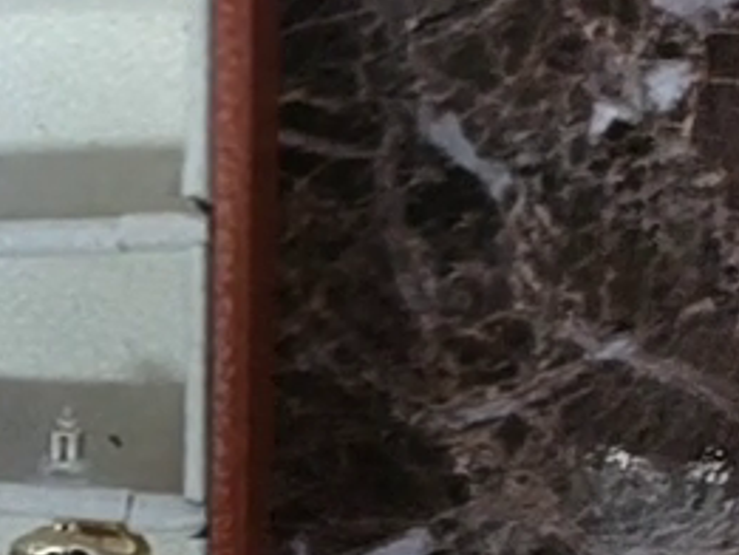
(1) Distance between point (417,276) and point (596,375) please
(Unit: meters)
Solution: It's about 0.021 m.
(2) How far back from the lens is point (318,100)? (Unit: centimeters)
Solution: Around 9.4 cm.
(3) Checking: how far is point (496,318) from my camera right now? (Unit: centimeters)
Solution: Roughly 9.8 cm from the viewpoint.
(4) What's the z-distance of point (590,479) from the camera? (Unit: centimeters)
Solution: Close to 10.1 cm.
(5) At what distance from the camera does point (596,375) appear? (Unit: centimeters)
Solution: Somewhere near 9.9 cm.
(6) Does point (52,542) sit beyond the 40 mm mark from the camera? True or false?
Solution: true
